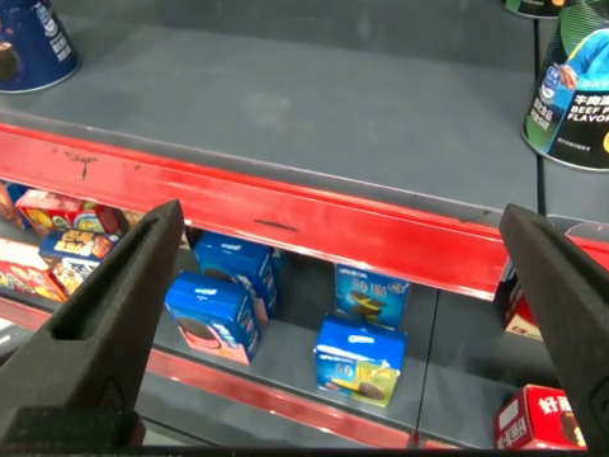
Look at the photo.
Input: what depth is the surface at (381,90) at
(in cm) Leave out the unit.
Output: 28.0
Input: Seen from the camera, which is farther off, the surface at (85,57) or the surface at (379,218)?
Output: surface at (85,57)
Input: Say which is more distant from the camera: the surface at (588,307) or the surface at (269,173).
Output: surface at (269,173)
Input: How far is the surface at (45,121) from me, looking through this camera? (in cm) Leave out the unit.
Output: 28.2
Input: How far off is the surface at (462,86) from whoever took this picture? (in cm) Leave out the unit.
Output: 27.6
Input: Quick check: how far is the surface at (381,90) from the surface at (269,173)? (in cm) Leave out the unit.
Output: 10.3
